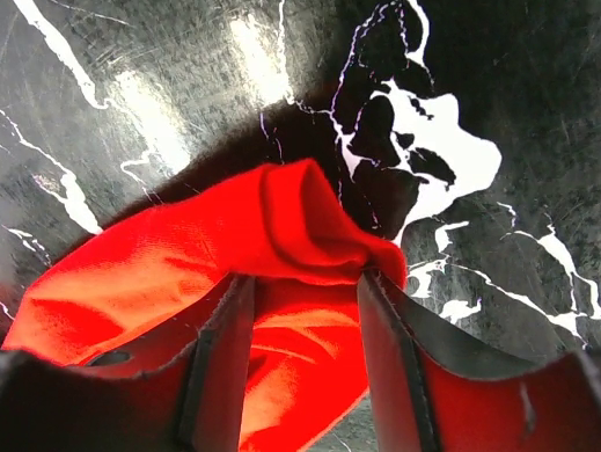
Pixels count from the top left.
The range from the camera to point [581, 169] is 11.1 cm.
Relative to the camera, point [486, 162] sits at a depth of 11.6 cm.
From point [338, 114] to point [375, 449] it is 18.5 cm.
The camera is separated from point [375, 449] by 23.1 cm.
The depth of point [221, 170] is 13.8 cm.
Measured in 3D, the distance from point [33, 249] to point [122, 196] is 6.1 cm.
